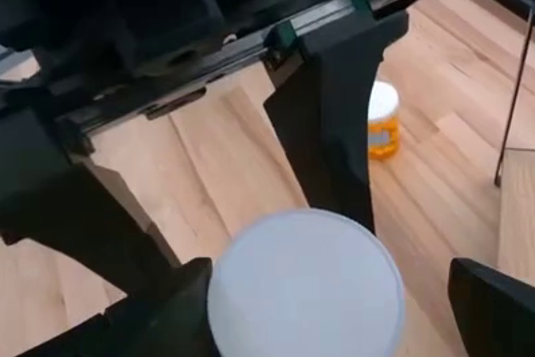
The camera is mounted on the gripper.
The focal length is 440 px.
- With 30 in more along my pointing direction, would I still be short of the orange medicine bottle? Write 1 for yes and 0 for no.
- 0
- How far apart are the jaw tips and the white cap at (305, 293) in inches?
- 0.5 in
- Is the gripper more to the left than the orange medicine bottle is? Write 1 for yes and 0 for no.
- 1
